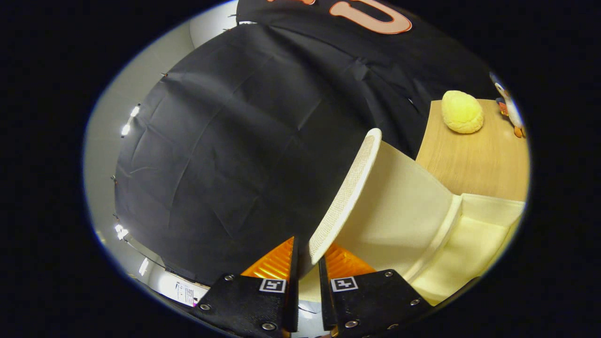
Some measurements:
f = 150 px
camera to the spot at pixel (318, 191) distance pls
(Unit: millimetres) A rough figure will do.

Roughly 723 mm.

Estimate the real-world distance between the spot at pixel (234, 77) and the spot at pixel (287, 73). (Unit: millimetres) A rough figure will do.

250 mm or so.

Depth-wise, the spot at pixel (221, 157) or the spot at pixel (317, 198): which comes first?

Going with the spot at pixel (221, 157).

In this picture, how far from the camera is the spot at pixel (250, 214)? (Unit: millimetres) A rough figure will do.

I'd estimate 637 mm.

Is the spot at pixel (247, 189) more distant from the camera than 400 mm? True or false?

True.

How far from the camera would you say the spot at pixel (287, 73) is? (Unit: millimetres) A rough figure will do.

I'd estimate 580 mm.

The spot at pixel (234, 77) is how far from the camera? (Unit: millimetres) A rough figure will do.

About 509 mm from the camera.

